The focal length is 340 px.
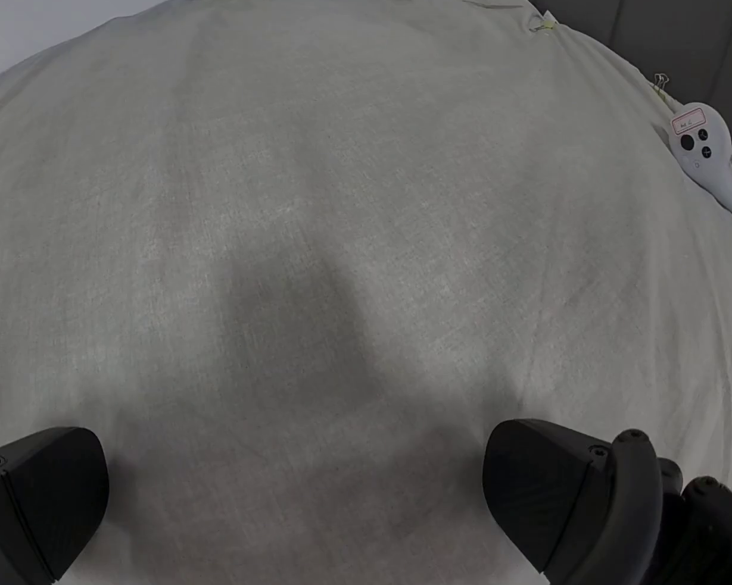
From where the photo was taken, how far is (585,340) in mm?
107

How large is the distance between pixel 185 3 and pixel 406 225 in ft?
2.419

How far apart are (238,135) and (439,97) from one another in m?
0.121

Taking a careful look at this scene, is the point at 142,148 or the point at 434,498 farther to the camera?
the point at 142,148

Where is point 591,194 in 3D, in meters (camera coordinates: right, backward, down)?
(0.120, -0.150, -0.046)

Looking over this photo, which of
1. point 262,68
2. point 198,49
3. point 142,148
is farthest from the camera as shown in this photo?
point 198,49

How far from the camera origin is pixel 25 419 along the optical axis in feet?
0.209

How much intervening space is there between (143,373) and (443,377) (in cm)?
8.6

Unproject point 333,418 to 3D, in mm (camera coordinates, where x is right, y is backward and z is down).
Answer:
(-8, -85, 33)

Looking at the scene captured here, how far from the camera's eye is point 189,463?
0.238 ft

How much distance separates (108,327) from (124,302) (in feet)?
0.034

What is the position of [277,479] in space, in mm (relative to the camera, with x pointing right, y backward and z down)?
(-20, -75, 47)

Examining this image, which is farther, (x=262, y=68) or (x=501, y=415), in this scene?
(x=262, y=68)

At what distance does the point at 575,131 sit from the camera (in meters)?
0.182

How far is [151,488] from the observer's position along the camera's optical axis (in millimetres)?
68

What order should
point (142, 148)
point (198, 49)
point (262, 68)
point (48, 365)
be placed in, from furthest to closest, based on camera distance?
1. point (198, 49)
2. point (262, 68)
3. point (142, 148)
4. point (48, 365)

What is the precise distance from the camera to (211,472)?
0.073 meters

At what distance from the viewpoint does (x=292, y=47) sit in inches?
8.53

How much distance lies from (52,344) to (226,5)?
1.829ft

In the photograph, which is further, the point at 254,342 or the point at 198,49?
the point at 198,49

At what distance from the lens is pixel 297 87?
0.174 m

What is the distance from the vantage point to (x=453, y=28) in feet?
0.932

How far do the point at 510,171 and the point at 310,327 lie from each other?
12.1 cm
